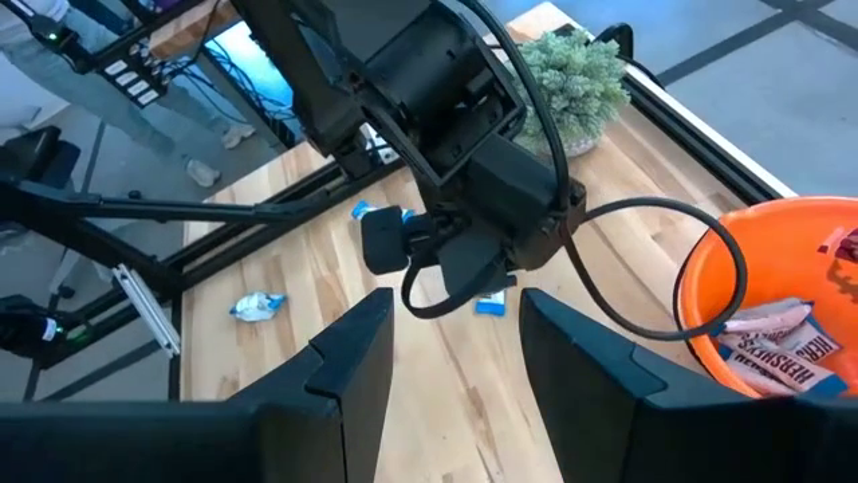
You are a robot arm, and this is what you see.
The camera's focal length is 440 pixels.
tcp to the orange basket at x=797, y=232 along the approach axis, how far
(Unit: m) 0.210 m
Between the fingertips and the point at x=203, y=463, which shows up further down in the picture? the point at x=203, y=463
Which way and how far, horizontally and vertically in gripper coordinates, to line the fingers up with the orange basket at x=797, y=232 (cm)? right 26.7 cm, down 5.3 cm
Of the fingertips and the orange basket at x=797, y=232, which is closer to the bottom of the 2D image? the fingertips
